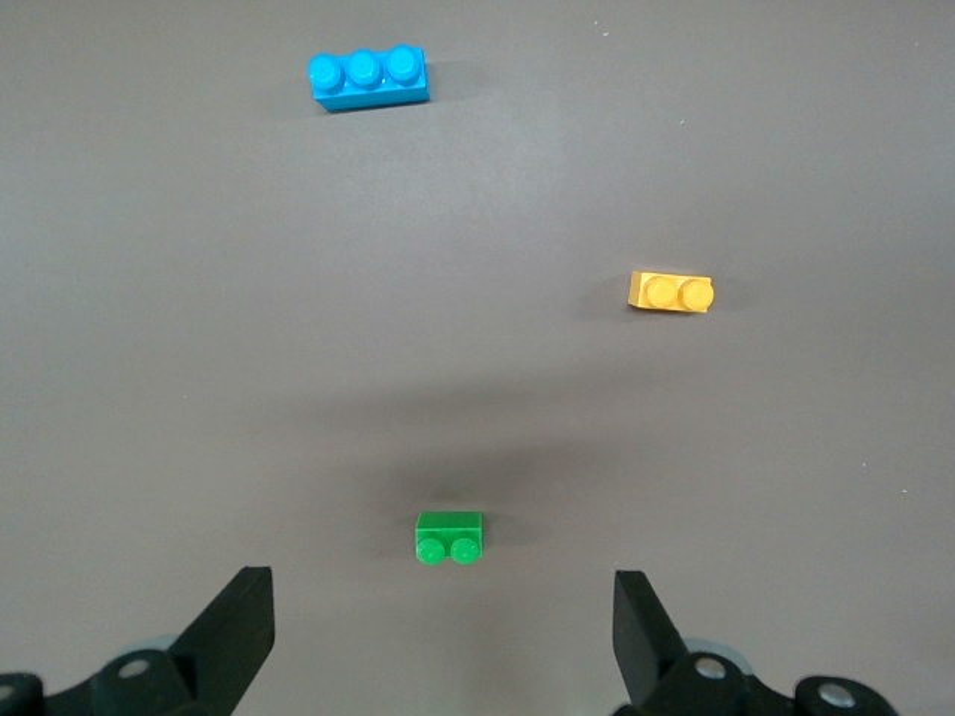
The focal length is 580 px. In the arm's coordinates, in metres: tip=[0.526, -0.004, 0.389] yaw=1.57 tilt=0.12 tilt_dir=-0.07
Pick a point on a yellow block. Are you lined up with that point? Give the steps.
Yellow block: pixel (658, 291)
Spot straight below the gripper: (474, 343)
Offset right in the image ≈ 0.160 m
Offset up in the image ≈ 0.051 m
Image right, in the arm's axes = (cos(yaw), sin(yaw)) = (cos(1.57), sin(1.57)) = (0.001, 1.000)
Image up, in the arm's axes = (-sin(yaw), cos(yaw)) = (-1.000, 0.001)
Move = offset right × image right + offset up × image up = 0.160 × (0.001, 1.000) + 0.051 × (-1.000, 0.001) = (-0.051, 0.160) m
New position = tip + move = (0.526, -0.004) + (-0.051, 0.160) = (0.475, 0.156) m
Distance to move = √((-0.051)² + 0.160²) = 0.168 m
Lined up (within 0.02 m)? 0.168 ≥ 0.02, so no
